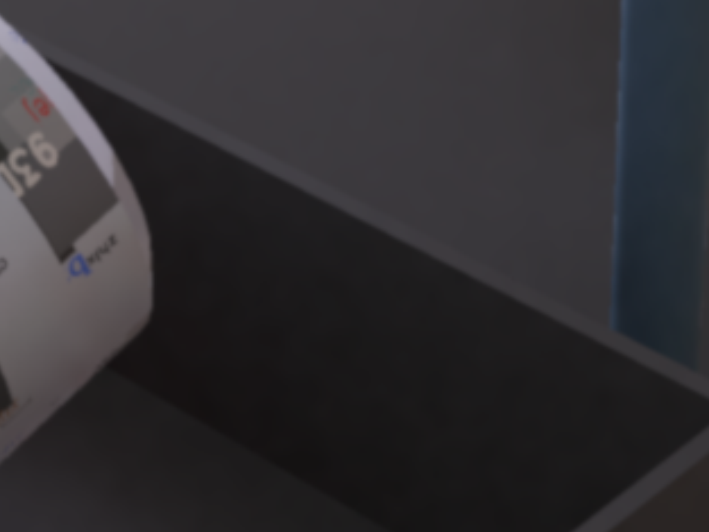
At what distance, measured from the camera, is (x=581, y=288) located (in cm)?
72.5

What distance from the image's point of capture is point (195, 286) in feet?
2.18

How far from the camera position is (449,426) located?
628mm

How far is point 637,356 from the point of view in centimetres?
58.3
